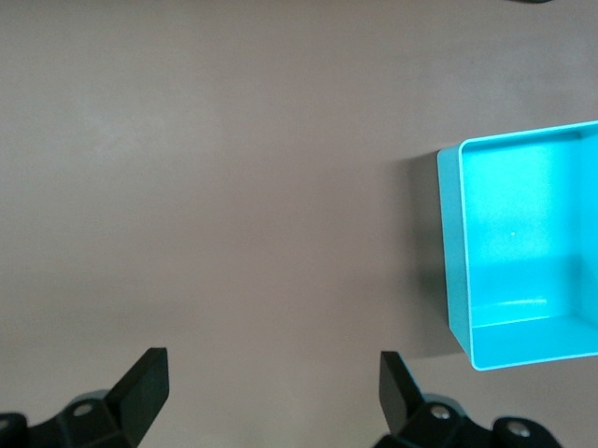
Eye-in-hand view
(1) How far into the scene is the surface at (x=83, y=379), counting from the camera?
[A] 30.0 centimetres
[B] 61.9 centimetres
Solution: B
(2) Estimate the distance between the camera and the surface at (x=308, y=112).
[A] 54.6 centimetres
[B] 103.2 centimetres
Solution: A
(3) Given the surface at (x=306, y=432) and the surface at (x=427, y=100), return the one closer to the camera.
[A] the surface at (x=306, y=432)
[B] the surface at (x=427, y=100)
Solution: B
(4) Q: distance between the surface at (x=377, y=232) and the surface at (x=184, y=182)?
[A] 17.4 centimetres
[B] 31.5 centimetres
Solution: B
